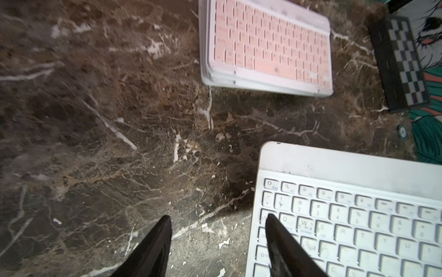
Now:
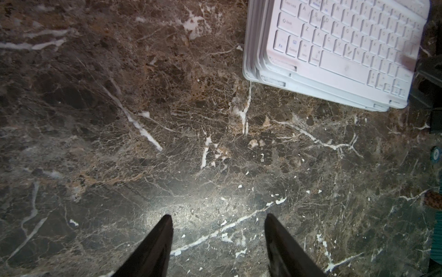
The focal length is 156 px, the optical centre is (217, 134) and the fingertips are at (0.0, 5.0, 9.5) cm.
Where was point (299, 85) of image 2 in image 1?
[249, 82]
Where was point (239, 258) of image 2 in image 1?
[223, 249]
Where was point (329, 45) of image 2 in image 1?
[258, 54]
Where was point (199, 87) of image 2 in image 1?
[165, 94]
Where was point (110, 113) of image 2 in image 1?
[90, 121]
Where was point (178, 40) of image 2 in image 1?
[143, 60]
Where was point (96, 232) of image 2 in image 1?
[78, 230]
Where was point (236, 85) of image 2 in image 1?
[197, 90]
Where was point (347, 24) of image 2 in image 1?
[269, 40]
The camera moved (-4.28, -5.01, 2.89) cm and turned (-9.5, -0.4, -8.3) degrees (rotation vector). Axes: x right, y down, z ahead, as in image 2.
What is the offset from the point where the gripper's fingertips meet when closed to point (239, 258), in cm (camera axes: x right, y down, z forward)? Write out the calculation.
In image 1: (223, 249)
Lens distortion: small
Corrected for the turn = (223, 249) rotated by (9.5, 0.4, 8.3) degrees = (210, 213)
Disparity in y = 213 - 258 = -45 px
Pixels from centre = 213 - 134 = 79 px
Depth = (focal length * move down - pixels from centre * move ahead) / disparity = (156 * (-5.01) - 79 * 2.89) / (-45) = (-781.56 - 228.31) / (-45) = -1009.87 / (-45) = 22.4 cm
Right of the camera ~ 3.1 cm
Down from the camera ~ 16.7 cm
From the fingertips = (right, down, depth) - fingertips = (3.1, 16.7, 22.4) - (0.0, 5.0, 9.5) = (3.1, 11.7, 12.9) cm
Between the fingers? no
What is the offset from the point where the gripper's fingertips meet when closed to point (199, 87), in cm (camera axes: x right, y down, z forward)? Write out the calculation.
In image 1: (165, 94)
Lens distortion: small
Corrected for the turn = (165, 94) rotated by (9.5, 0.4, 8.3) degrees = (172, 57)
Disparity in y = 57 - 87 = -30 px
Pixels from centre = 57 - 134 = -77 px
Depth = (focal length * move down - pixels from centre * move ahead) / disparity = (156 * (-5.01) - (-77) * 2.89) / (-30) = (-781.56 - (-222.53)) / (-30) = -559.03 / (-30) = 18.6 cm
Right of the camera ~ -2.2 cm
Down from the camera ~ -5.3 cm
From the fingertips = (right, down, depth) - fingertips = (-2.2, -5.3, 18.6) - (0.0, 5.0, 9.5) = (-2.2, -10.3, 9.1) cm
Between the fingers? no
